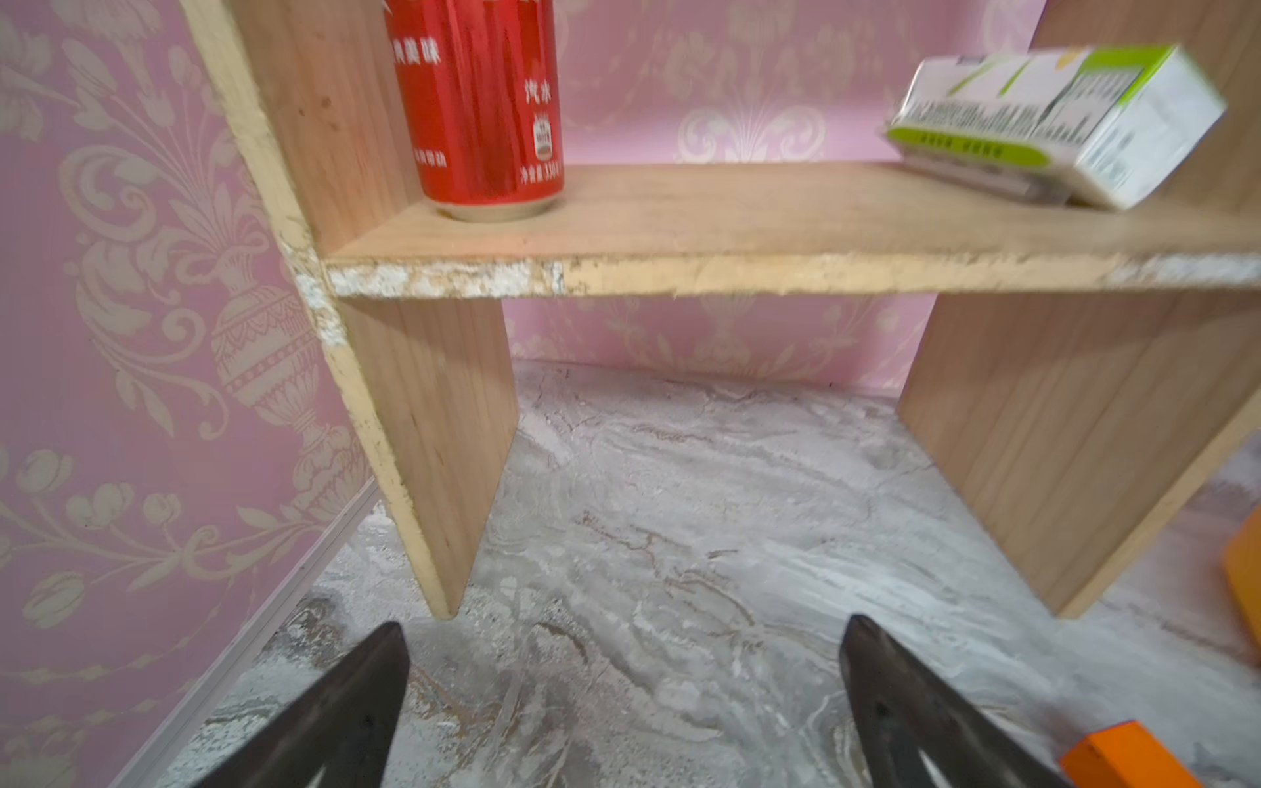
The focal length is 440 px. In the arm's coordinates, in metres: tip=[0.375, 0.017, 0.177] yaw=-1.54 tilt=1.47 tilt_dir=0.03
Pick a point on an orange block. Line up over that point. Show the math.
Orange block: pixel (1118, 756)
Spot straight below the gripper: below the image
Offset right in the image ~ 0.218 m
Offset up in the image ~ 0.028 m
Image right, in the arm's axes = (cos(yaw), sin(yaw)) = (cos(-1.54), sin(-1.54)) = (0.031, -1.000)
Image up, in the arm's axes = (-sin(yaw), cos(yaw)) = (1.000, 0.031)
Move = offset right * image right + offset up * image up = 0.218 * (0.031, -1.000) + 0.028 * (1.000, 0.031) = (0.035, -0.217) m
New position = tip + move = (0.375, 0.017) + (0.035, -0.217) = (0.410, -0.200) m
Length of the move = sqrt(0.035**2 + (-0.217)**2) = 0.220 m
Lined up already (within 0.02 m)? 0.220 >= 0.02, so no
